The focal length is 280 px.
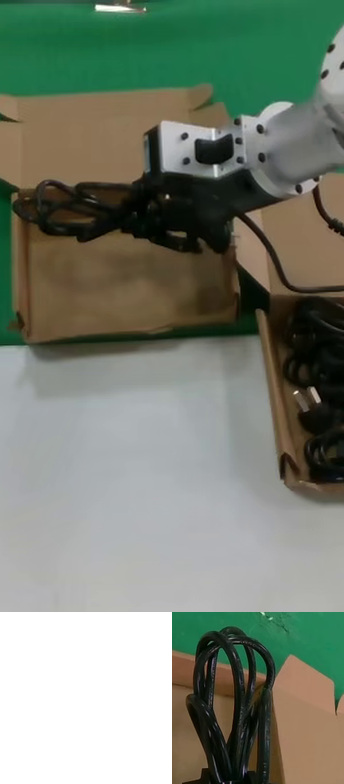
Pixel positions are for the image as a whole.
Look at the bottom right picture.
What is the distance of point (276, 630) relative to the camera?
0.47 metres

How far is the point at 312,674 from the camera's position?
41.4 cm

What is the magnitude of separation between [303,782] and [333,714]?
6.40 inches

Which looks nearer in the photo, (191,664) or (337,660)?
(191,664)

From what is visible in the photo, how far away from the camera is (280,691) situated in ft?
1.15

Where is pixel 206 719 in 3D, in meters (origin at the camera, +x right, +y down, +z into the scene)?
(-0.027, 0.011, 0.144)

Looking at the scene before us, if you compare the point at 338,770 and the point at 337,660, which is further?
the point at 337,660

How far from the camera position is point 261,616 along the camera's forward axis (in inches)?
18.25

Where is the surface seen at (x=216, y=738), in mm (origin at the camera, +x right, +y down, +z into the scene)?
(-21, 20, 143)

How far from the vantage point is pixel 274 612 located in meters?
0.49

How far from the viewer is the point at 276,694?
1.116ft

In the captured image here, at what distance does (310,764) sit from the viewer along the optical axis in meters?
0.36

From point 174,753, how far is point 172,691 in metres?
0.07

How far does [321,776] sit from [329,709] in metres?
0.12

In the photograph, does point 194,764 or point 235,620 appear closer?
point 194,764

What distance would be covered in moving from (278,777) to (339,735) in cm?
17.9

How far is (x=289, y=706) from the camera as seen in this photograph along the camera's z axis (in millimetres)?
356
